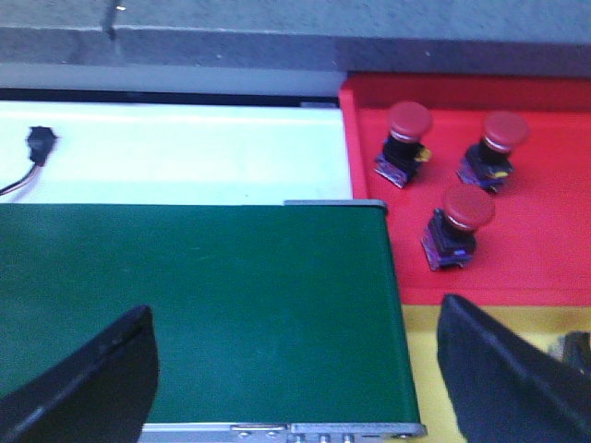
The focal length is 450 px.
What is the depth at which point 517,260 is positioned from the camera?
397 millimetres

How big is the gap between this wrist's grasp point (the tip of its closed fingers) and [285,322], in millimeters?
179

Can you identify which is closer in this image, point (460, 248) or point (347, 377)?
point (347, 377)

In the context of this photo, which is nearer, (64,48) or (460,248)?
(460,248)

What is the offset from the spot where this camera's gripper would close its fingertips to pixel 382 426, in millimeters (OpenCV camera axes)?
(48, 90, 142)

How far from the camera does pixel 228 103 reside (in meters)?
0.495

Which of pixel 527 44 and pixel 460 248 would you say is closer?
pixel 460 248

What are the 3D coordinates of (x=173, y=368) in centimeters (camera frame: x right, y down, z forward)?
(-7.1, 9.4, 27.2)

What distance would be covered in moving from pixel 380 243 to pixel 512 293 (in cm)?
11.2

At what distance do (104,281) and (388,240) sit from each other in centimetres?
19.6

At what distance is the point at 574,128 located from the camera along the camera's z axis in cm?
49.0

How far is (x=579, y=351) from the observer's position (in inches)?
12.50

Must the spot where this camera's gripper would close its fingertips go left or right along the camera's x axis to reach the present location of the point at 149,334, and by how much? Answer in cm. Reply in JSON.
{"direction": "left", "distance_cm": 3.6}

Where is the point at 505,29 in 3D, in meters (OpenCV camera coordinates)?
(0.198, -0.169, 0.427)

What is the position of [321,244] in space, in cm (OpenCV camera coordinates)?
(2.1, 2.4, 32.2)

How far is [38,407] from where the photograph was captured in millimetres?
70

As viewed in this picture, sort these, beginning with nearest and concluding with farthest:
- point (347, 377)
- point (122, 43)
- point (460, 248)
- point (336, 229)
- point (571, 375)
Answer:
point (571, 375) → point (347, 377) → point (336, 229) → point (460, 248) → point (122, 43)

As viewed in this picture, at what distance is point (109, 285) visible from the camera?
0.298 m

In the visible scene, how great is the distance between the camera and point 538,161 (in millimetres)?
462

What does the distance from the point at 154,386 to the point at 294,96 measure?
0.426 meters

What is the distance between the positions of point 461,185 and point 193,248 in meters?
0.202

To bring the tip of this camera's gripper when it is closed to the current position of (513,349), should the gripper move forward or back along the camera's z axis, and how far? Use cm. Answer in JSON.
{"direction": "back", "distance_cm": 3.2}

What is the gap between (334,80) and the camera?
1.552 ft

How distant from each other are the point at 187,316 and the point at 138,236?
7.0cm

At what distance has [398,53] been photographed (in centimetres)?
42.9

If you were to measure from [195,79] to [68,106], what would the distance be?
0.451 ft

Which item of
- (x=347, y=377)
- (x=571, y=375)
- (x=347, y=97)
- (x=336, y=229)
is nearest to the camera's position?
(x=571, y=375)
